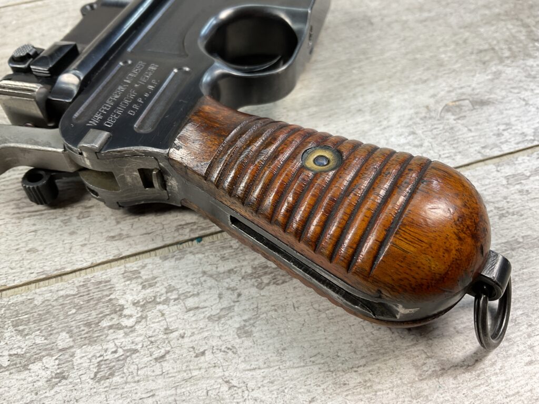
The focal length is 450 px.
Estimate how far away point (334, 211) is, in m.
0.11
